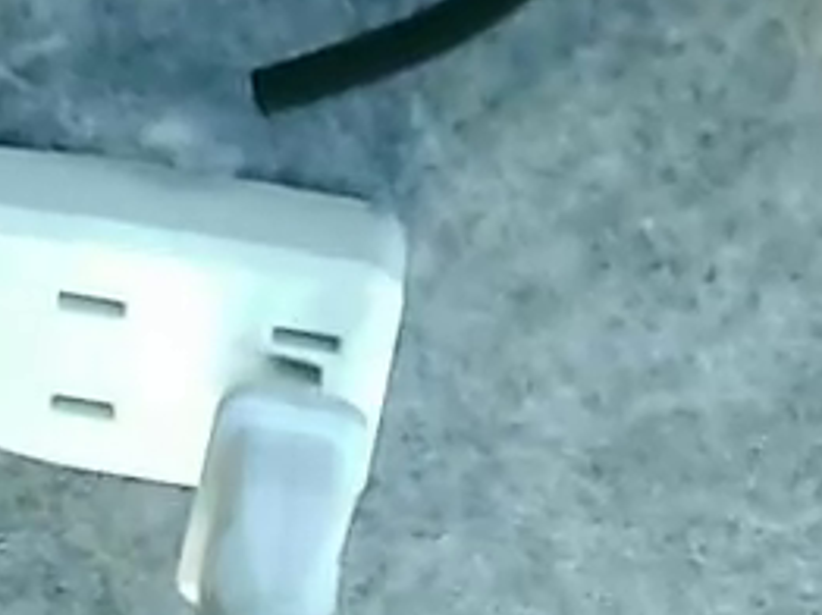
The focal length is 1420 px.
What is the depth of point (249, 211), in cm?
14.8
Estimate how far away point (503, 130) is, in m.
0.151
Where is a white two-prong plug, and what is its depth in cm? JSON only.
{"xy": [277, 519], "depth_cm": 12.8}
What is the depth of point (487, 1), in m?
0.142
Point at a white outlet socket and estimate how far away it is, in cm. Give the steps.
Location: (117, 309)
Edges: (101, 472), (148, 168)
Size in the image = √((148 − 101)² + (472 − 168)²) = 308 px
Actual size ≈ 3.4 cm
Depth = focal length × actual size / size in the image = 1420 × 3.4 / 308 = 15.7 cm
